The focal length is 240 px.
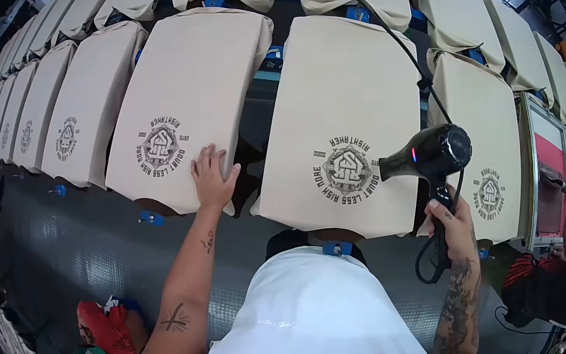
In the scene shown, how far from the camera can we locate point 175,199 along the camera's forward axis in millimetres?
597

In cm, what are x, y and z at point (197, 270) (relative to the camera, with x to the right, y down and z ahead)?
(-16.2, 17.0, 39.8)

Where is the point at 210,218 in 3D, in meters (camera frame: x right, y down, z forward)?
(-0.159, 0.088, 0.495)

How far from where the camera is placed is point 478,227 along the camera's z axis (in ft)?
1.781

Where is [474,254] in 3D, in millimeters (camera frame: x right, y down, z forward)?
(297, 121, 268)

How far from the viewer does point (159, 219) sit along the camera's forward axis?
0.593m

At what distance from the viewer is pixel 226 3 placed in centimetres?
66.2

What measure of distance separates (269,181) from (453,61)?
0.748 metres

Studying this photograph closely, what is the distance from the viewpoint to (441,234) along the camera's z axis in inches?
12.97

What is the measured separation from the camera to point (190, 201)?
0.600m

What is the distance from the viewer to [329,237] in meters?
0.582

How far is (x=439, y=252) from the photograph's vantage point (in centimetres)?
33.3

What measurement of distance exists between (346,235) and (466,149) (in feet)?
1.228

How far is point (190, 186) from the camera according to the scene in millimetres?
589

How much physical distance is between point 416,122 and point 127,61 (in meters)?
0.988
